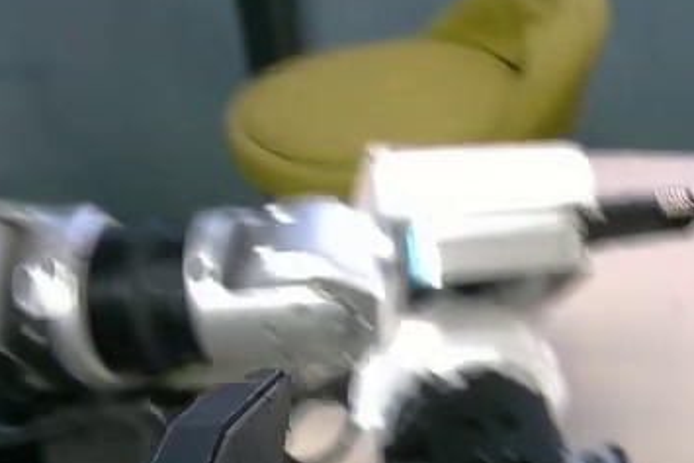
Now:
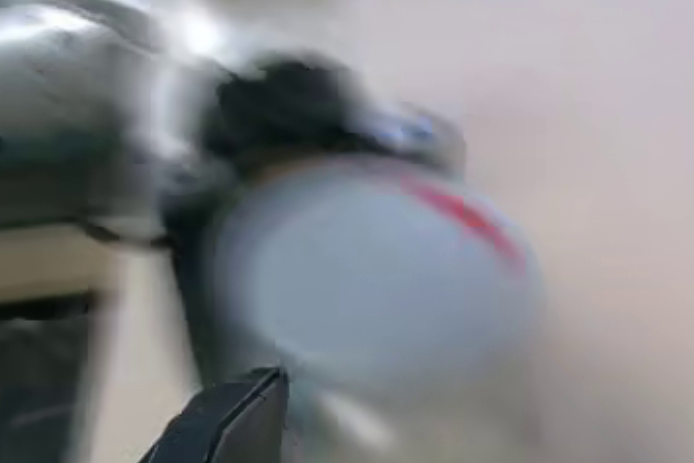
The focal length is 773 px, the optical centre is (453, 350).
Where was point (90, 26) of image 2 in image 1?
[324, 302]
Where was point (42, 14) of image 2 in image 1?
[286, 286]
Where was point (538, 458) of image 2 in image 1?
out of view
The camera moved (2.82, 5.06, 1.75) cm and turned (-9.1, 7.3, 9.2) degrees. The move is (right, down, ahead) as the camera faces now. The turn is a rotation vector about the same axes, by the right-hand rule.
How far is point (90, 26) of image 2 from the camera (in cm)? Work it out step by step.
In image 1: (324, 302)
Lens distortion: small
With the camera's turn undone = (324, 302) rotated by (9.1, -7.3, -9.2) degrees = (200, 204)
Shift in y = 204 − 26 = 178 px
Pixels from centre = 204 − 350 = -146 px
Depth = (focal length × move down − pixels from centre × move ahead) / shift = (773 × 5.06 − (-146) × 1.75) / 178 = (3911.38 − (-255.5)) / 178 = 4166.88 / 178 = 23.4 cm
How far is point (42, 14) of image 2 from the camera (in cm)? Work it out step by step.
In image 1: (286, 286)
Lens distortion: small
With the camera's turn undone = (286, 286) rotated by (9.1, -7.3, -9.2) degrees = (155, 193)
Shift in y = 193 − 14 = 179 px
Pixels from centre = 193 − 350 = -157 px
Depth = (focal length × move down − pixels from centre × move ahead) / shift = (773 × 5.06 − (-157) × 1.75) / 179 = (3911.38 − (-274.75)) / 179 = 4186.13 / 179 = 23.4 cm
